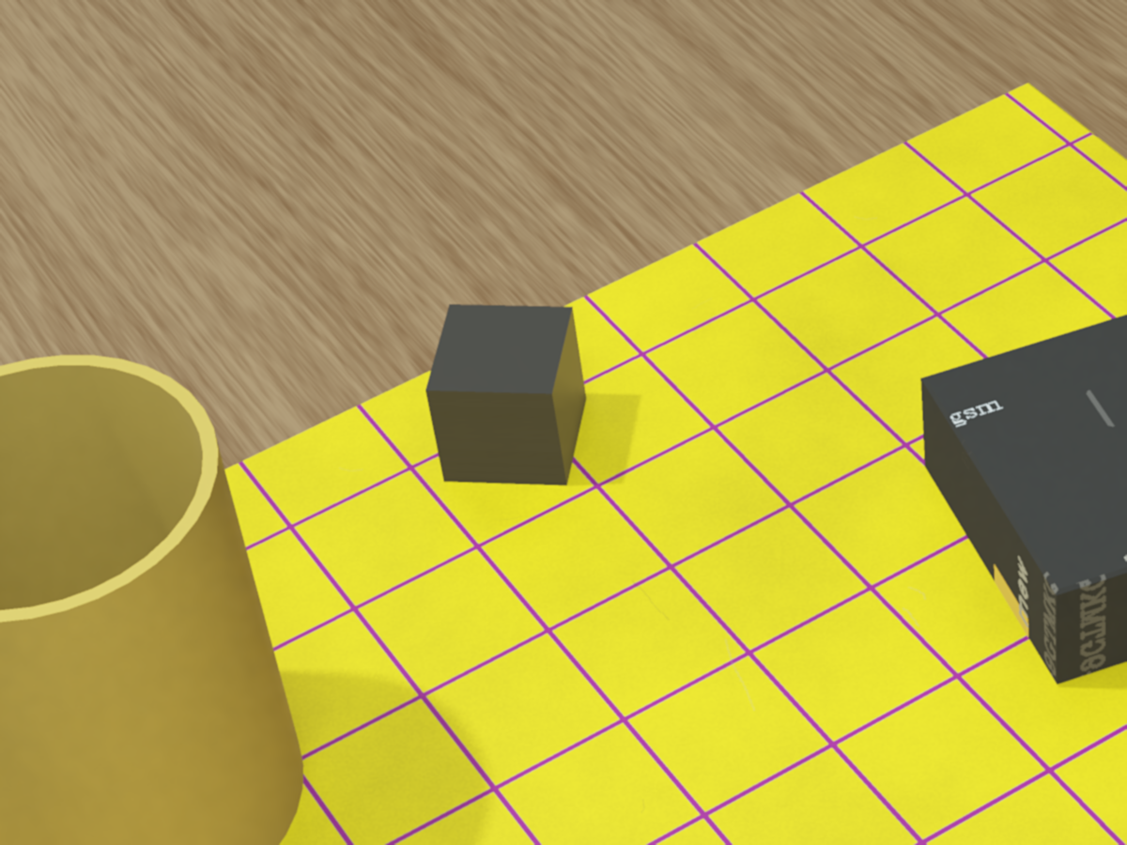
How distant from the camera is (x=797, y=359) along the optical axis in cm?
73.7

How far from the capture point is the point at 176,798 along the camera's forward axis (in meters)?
0.61

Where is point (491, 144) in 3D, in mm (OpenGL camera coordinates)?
(-46, 180, -1949)

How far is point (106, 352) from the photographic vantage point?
1.84 meters

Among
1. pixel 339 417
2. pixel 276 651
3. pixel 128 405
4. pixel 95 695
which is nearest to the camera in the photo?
pixel 95 695

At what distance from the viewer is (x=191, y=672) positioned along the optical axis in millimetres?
596

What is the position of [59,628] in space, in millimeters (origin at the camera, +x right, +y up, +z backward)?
(-95, -39, -571)

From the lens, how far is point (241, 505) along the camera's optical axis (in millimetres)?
723

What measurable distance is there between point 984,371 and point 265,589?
0.17 metres

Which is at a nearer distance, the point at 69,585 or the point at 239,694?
the point at 239,694

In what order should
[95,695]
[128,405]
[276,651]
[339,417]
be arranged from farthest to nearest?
1. [339,417]
2. [276,651]
3. [128,405]
4. [95,695]

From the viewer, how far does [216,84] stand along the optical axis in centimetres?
203.1

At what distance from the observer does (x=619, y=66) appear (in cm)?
199.3

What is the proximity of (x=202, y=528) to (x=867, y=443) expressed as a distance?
192 mm

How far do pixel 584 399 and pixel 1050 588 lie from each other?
144mm

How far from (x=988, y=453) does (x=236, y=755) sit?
178 millimetres

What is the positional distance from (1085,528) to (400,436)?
17.6cm

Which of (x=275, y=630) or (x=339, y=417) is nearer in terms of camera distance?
(x=275, y=630)

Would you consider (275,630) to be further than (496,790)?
Yes

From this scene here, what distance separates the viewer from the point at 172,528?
25.46 inches

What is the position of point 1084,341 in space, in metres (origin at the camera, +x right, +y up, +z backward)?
(0.118, 0.018, -0.687)

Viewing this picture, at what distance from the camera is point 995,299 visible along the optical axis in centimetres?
74.5

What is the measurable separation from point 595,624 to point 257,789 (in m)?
0.09
